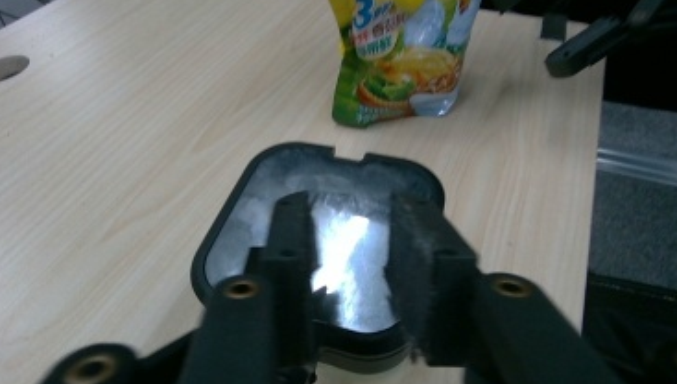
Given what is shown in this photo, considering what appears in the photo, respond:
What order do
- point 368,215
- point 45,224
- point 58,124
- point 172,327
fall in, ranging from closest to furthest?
point 368,215 → point 172,327 → point 45,224 → point 58,124

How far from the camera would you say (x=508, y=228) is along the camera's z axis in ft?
0.78

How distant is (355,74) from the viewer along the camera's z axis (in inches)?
10.54

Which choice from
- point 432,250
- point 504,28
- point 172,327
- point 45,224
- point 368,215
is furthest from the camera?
point 504,28

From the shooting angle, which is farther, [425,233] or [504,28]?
[504,28]

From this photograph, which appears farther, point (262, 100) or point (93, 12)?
point (93, 12)

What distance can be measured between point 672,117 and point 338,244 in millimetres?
1519

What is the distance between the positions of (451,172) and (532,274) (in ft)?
0.26

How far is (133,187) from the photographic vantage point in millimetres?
268

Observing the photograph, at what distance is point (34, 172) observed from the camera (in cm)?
28.0

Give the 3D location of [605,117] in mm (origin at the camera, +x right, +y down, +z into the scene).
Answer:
(811, -227, 1250)

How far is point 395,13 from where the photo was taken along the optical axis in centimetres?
24.2

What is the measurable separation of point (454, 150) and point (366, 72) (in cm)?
8.1

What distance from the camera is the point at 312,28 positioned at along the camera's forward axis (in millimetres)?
400

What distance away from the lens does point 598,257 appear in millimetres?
943

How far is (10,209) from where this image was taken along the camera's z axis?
0.26 metres

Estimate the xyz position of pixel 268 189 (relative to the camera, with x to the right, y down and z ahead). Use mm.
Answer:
(-25, -1, 143)

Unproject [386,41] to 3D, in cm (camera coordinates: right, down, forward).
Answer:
(3.0, -9.3, 25.1)

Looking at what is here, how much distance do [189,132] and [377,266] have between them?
24.4 centimetres

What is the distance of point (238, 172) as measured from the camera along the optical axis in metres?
0.27

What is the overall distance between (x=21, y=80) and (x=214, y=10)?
203 mm

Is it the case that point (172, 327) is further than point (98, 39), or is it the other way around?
point (98, 39)

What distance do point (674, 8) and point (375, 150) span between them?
0.612 feet
